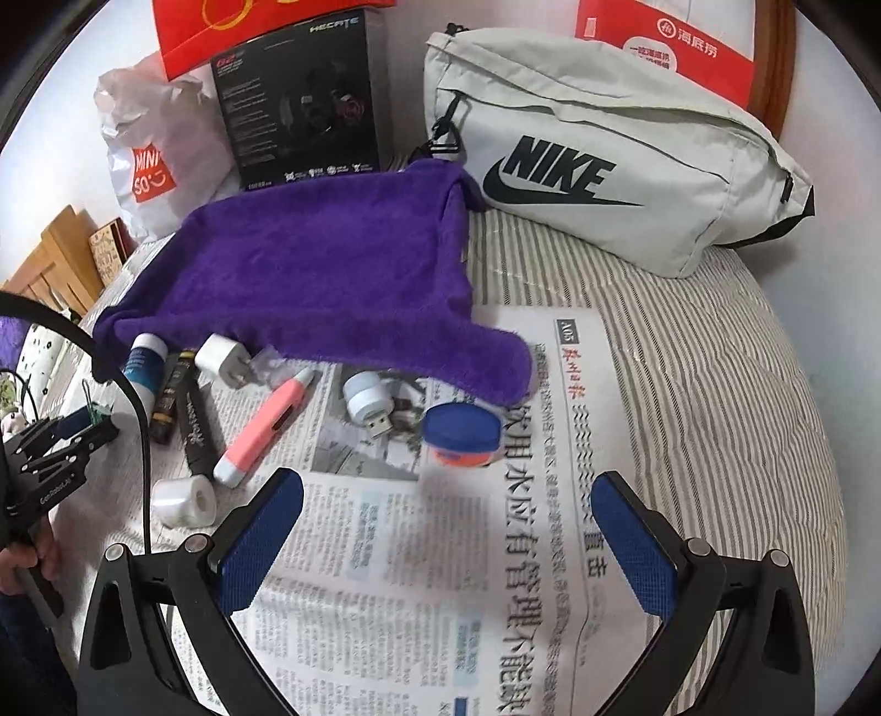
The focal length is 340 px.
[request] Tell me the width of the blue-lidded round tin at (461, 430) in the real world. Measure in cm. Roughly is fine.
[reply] The true width of the blue-lidded round tin at (461, 430) is 4 centimetres.
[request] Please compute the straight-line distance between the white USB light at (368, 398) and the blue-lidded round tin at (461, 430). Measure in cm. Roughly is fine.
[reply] Going straight from the white USB light at (368, 398) to the blue-lidded round tin at (461, 430) covers 5 centimetres.
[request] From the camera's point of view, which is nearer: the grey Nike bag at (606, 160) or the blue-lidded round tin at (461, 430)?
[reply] When the grey Nike bag at (606, 160) and the blue-lidded round tin at (461, 430) are compared by distance to the camera, the closer is the blue-lidded round tin.
